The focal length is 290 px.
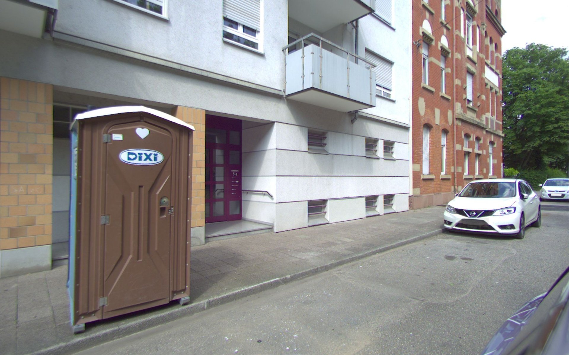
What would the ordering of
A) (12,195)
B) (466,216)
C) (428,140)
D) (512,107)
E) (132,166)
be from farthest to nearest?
(512,107), (428,140), (466,216), (12,195), (132,166)

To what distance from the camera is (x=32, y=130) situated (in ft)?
14.7

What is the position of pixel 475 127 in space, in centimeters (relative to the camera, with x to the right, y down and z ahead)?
(1187, -273, 1793)

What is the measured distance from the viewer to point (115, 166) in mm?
3011

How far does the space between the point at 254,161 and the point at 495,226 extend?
6.38 metres

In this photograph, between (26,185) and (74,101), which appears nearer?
(26,185)

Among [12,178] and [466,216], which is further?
[466,216]

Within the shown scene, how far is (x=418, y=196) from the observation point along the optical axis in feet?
42.7

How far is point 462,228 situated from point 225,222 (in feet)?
21.1

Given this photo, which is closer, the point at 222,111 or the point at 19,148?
the point at 19,148

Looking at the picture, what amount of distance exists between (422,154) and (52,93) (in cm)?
1337

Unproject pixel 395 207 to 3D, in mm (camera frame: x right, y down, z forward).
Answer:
(4652, 1303, 11908)

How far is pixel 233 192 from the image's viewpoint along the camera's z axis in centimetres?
861

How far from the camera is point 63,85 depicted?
15.5 feet

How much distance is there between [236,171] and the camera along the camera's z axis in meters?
8.68

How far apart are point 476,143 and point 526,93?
72.9 ft

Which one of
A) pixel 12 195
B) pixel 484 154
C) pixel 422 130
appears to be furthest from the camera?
pixel 484 154

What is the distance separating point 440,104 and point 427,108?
5.58ft

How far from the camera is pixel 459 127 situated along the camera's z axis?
1624cm

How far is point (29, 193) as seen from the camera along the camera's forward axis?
14.5 feet

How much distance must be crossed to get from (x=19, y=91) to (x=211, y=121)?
4.27 meters

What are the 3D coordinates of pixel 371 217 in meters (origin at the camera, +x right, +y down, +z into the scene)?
(3.17, 1.47, 10.28)

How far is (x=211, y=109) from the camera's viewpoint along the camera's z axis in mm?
6456
